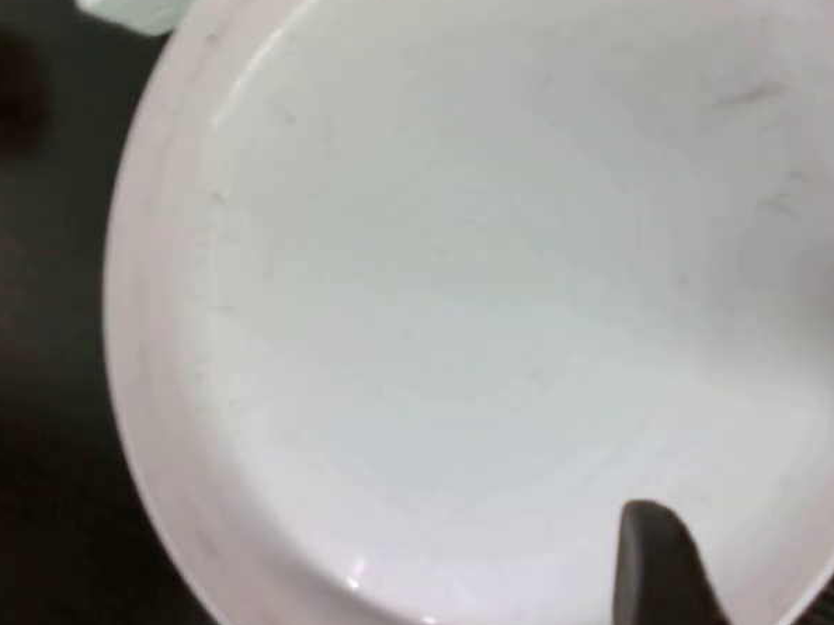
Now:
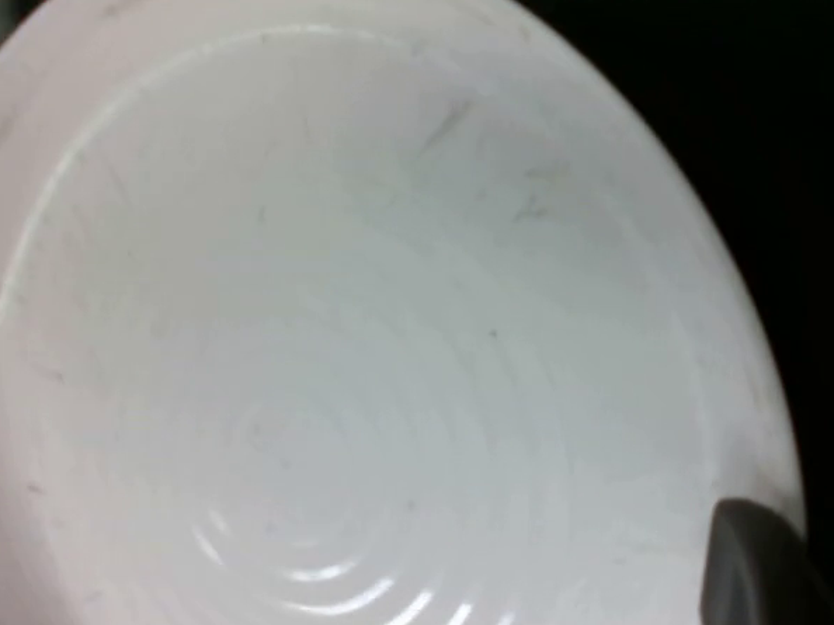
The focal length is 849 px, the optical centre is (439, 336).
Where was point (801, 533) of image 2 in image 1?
on the gripper
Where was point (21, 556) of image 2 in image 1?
out of view
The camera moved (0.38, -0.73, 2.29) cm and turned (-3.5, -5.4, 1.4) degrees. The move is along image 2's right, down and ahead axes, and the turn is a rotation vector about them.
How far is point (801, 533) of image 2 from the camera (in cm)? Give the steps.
Same point in image 1: it moves with the camera, so can't triangulate
Estimated depth ≈ 10.8 cm
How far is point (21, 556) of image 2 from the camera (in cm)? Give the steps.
Same point in image 1: out of view, so can't triangulate
Estimated depth ≈ 19.7 cm
